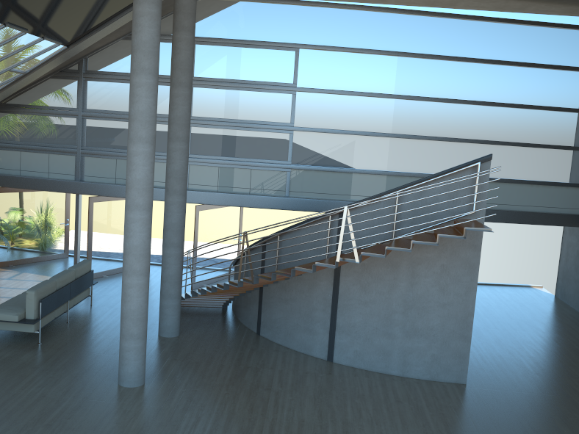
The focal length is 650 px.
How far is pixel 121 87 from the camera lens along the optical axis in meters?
15.1

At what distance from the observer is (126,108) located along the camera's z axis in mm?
15138

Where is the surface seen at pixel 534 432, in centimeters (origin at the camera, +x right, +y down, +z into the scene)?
(327, 289, 877)

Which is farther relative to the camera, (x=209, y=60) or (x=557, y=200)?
(x=557, y=200)

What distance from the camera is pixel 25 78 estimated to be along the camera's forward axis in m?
14.2

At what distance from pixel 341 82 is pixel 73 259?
27.8ft

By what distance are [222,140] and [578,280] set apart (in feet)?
30.1

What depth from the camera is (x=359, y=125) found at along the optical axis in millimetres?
15150

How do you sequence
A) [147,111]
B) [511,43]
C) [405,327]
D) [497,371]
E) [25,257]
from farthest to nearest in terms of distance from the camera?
1. [25,257]
2. [511,43]
3. [497,371]
4. [405,327]
5. [147,111]

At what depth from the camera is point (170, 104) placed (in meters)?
11.1

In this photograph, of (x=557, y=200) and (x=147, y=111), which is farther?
(x=557, y=200)

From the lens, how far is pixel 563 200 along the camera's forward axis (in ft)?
52.4

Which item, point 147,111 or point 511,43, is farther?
point 511,43

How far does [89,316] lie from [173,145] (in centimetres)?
387

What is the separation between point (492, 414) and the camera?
30.4 feet

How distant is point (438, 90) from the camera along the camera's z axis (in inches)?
601

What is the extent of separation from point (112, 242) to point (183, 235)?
5.02 meters

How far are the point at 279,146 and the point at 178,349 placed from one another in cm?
592

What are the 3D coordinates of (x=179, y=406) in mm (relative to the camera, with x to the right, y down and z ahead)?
(-1479, 2550, 8743)

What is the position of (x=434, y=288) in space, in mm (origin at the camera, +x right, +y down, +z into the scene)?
(2265, 1113, 10216)

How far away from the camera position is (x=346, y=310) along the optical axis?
35.1 ft

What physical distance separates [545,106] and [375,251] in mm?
8418

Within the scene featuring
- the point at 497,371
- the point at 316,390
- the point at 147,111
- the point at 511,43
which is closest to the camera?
the point at 147,111
